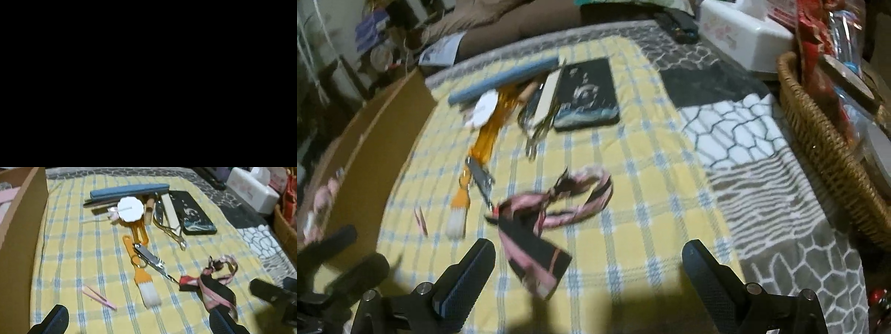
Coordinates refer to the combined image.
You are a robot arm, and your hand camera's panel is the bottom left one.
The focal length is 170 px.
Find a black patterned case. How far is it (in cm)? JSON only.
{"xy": [192, 213], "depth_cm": 32.8}
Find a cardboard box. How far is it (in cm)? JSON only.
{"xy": [11, 251], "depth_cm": 13.2}
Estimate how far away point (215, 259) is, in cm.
25.8
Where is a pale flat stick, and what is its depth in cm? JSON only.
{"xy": [171, 211], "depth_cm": 31.2}
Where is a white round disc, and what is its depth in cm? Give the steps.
Location: (131, 209)
Opposite edges: (117, 209), (143, 209)
Size in the image = 143 - 117 = 26 px
True size: about 4.5 cm
Depth = focal length * true size / size in the image = 170 * 4.5 / 26 = 29.4 cm
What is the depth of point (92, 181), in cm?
37.8
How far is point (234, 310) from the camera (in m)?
0.188
